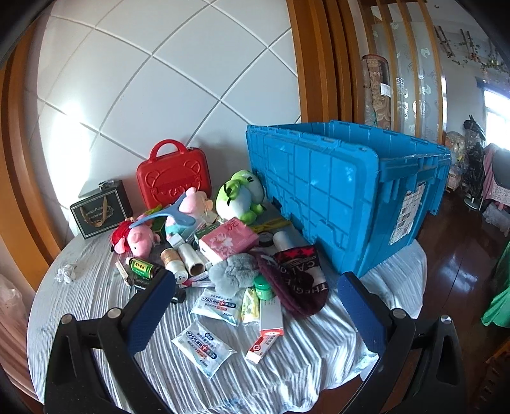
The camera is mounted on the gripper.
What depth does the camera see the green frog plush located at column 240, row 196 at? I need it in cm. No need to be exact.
Depth: 55 cm.

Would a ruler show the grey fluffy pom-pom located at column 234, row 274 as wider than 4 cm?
Yes

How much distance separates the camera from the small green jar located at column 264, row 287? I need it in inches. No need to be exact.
Depth: 14 in.

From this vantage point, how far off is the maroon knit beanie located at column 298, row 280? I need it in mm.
Depth: 400 mm.

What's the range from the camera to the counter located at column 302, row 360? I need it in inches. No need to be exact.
10 in, roughly.

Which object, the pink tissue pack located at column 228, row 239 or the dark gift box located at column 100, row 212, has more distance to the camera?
Probably the dark gift box.

